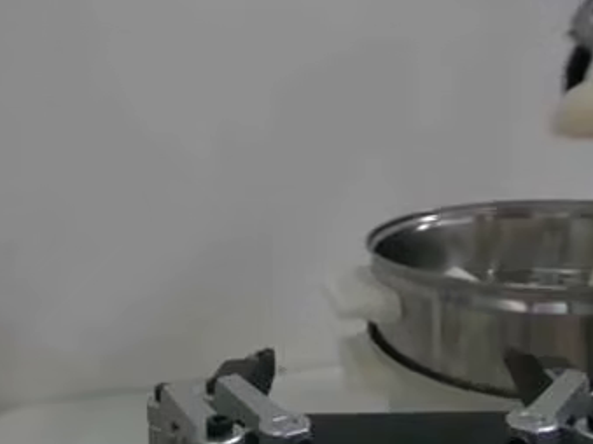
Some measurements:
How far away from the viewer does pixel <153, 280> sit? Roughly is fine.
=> Around 72 centimeters
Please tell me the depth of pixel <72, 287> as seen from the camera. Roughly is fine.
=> Around 71 centimeters
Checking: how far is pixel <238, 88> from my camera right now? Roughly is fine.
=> Around 68 centimeters
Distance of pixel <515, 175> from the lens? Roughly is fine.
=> Around 73 centimeters
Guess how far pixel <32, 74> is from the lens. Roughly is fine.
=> Around 66 centimeters
